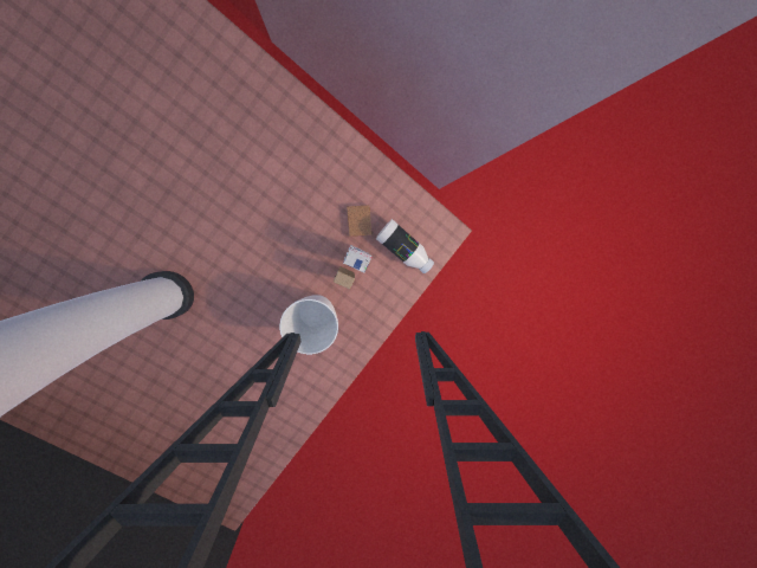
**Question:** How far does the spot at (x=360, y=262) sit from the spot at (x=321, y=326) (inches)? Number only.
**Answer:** 7.3

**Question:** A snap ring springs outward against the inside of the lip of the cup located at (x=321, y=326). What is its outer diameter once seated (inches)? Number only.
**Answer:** 3.6

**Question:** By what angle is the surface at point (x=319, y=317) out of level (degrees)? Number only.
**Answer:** 0

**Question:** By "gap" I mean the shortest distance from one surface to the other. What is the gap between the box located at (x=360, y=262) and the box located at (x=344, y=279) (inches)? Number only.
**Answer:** 0.7

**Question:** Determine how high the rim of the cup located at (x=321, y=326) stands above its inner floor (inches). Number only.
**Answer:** 3.7

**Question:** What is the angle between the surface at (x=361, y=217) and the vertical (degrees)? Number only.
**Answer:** 90

